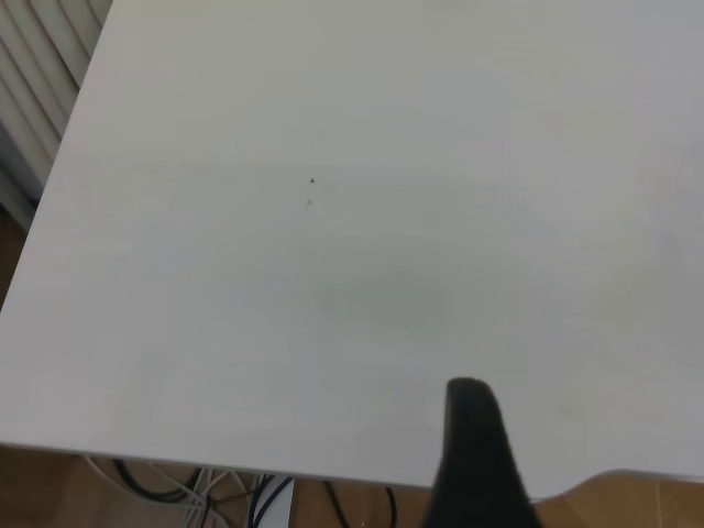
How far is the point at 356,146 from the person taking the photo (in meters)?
0.57

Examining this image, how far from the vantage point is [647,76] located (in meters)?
0.60

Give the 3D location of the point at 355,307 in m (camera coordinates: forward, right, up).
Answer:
(0.503, -0.003, -0.027)

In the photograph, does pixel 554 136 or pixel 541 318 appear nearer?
pixel 541 318

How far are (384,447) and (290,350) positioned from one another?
0.10 m

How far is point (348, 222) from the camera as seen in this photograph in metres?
0.54

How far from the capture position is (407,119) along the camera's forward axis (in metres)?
0.58

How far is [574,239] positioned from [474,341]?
4.71 inches

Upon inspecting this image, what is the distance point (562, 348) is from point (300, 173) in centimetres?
25.0

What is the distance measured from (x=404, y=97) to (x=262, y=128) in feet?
0.42

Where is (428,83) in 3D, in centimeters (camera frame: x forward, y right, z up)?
(60.3, 6.1, 16.9)

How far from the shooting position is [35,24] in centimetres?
87.0

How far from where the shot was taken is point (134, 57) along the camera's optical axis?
62.1 centimetres

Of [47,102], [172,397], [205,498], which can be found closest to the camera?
[172,397]

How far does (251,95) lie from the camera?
0.60 metres

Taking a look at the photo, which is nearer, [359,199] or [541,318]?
[541,318]

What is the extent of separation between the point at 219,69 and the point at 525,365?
0.37 metres

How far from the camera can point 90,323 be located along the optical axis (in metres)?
0.50

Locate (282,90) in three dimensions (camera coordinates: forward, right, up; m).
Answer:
(0.601, -0.069, 0.162)

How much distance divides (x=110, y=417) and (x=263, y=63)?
0.34m

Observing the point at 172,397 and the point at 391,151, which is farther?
the point at 391,151

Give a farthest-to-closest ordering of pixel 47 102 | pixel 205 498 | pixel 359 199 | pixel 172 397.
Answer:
pixel 205 498, pixel 47 102, pixel 359 199, pixel 172 397

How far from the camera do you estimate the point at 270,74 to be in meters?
0.61
